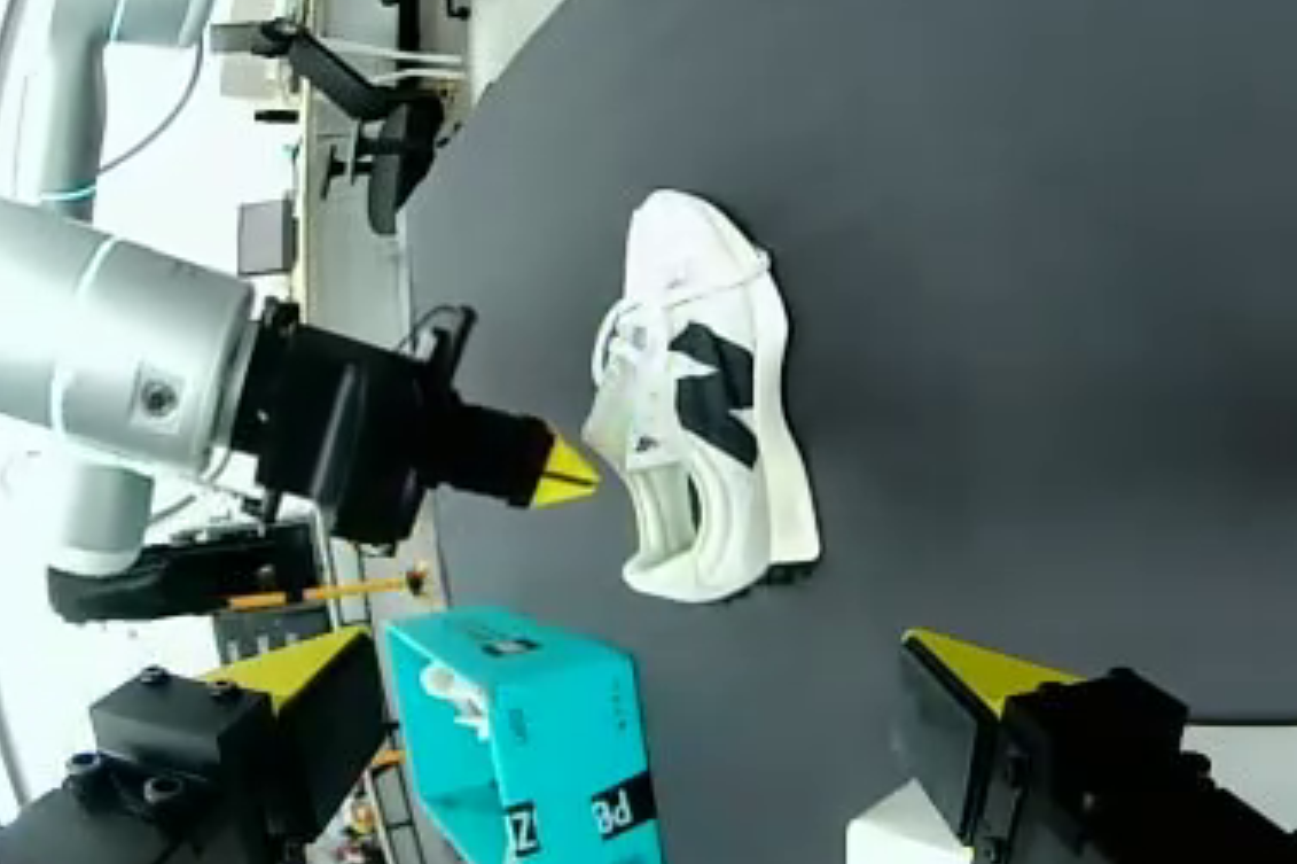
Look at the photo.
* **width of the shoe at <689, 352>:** 4.8 inches.
